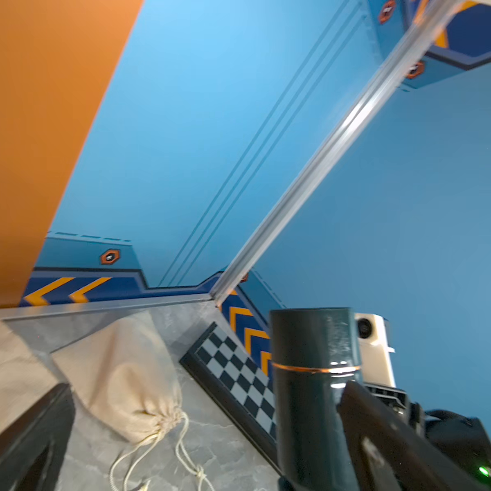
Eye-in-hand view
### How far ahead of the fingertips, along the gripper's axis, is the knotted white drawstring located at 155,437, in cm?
18.6

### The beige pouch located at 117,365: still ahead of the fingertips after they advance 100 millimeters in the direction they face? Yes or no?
yes

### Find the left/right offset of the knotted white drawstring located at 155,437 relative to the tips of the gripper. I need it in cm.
8.0 left

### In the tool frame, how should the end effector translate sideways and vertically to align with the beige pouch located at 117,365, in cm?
14.8 left, 28.4 down

